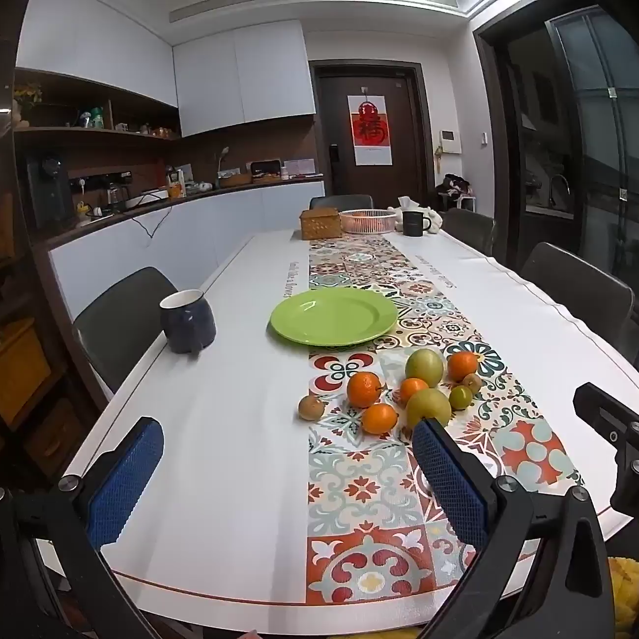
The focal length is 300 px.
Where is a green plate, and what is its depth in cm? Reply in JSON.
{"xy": [338, 316], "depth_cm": 52.8}
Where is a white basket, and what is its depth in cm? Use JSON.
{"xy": [360, 220], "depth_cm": 113.2}
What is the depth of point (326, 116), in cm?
207.5
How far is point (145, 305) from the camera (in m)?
0.621
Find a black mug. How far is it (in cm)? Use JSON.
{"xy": [186, 313], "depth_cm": 45.2}
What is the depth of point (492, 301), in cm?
52.6
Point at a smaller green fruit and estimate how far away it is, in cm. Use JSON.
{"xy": [461, 398], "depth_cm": 29.2}
